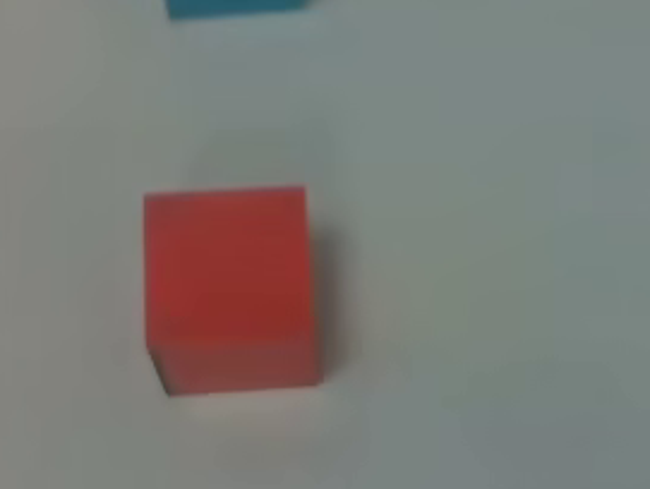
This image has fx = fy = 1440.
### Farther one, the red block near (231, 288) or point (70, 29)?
point (70, 29)

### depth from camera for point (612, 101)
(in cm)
40.4 cm

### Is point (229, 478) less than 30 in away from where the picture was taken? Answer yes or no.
yes

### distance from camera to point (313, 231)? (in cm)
38.9 cm

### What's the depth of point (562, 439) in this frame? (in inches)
14.1 in

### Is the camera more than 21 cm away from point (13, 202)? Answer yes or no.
yes

